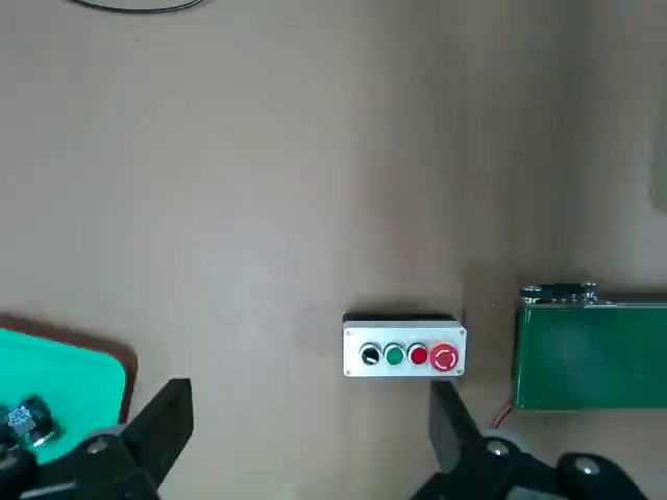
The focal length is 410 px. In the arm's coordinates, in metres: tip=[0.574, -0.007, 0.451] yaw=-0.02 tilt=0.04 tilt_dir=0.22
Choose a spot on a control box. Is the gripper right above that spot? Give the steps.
Control box: at (403, 345)
Where the gripper would land: (323, 254)
Error right in the image: about 0.110 m
Error up in the image: about -0.120 m
Image right, in the arm's axes = (cos(yaw), sin(yaw)) = (cos(-0.02), sin(-0.02)) = (1.000, -0.020)
Image up, in the arm's axes = (-sin(yaw), cos(yaw)) = (0.020, 1.000)
Move = error right * image right + error up * image up = 0.110 * (1.000, -0.020) + (-0.120) * (0.020, 1.000) = (0.108, -0.122) m
Target = tip + move = (0.574, -0.007) + (0.108, -0.122) = (0.682, -0.129) m
Length of the move = sqrt(0.108^2 + (-0.122)^2) = 0.163 m
Lined up (within 0.02 m)? 0.163 >= 0.02, so no
